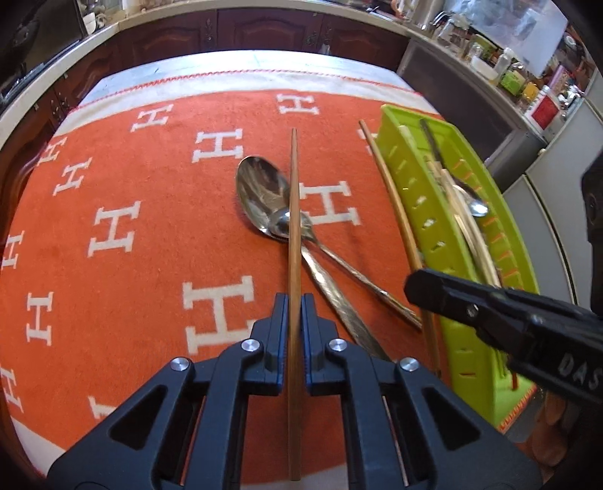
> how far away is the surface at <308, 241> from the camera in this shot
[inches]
6.3 inches.
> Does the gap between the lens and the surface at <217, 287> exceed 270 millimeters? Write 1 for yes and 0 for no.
0
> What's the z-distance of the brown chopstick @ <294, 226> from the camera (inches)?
5.5 inches.
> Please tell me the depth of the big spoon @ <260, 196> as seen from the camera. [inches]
6.1 inches.
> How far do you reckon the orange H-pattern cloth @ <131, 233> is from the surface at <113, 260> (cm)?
2.5 centimeters.
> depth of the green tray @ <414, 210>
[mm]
179 millimeters.
